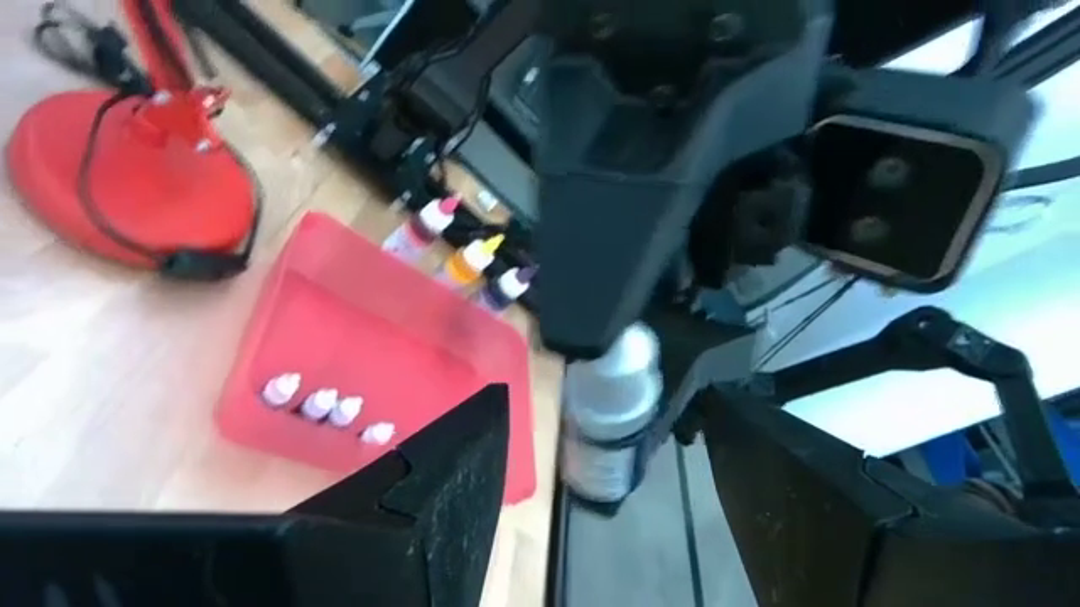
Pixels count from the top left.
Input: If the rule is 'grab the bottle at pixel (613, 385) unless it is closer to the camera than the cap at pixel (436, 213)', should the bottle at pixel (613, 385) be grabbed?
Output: No
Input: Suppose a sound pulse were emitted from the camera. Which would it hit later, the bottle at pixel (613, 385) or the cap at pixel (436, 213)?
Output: The cap
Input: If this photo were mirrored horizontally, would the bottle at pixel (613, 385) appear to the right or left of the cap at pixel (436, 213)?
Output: Left
